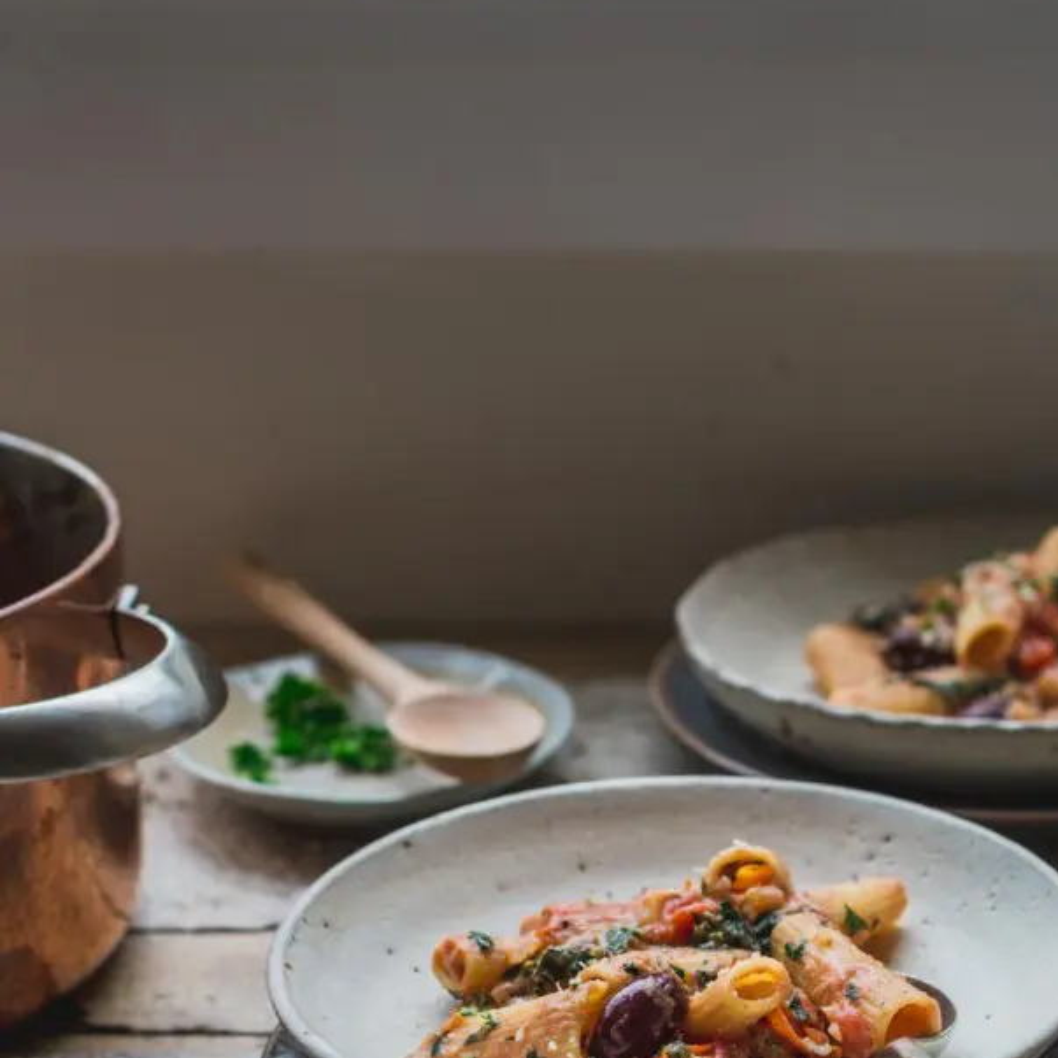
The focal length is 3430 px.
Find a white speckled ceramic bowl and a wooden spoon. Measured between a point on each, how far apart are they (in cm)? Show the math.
White speckled ceramic bowl: pixel (658, 844), depth ≈ 110.8 cm
Wooden spoon: pixel (406, 693), depth ≈ 125.8 cm
Gap in the image plane ≈ 10.6 cm
Depth gap = 125.8 - 110.8 = 15.0 cm
Straight-line distance = sqrt(gap in the image plane^2 + depth gap^2) = sqrt(10.6^2 + 15.0^2) = 18.4 cm
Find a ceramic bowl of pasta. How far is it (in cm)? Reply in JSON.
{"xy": [672, 974], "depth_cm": 96.3}
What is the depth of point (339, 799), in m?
1.202
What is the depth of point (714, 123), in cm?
127.1
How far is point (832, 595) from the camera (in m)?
1.325
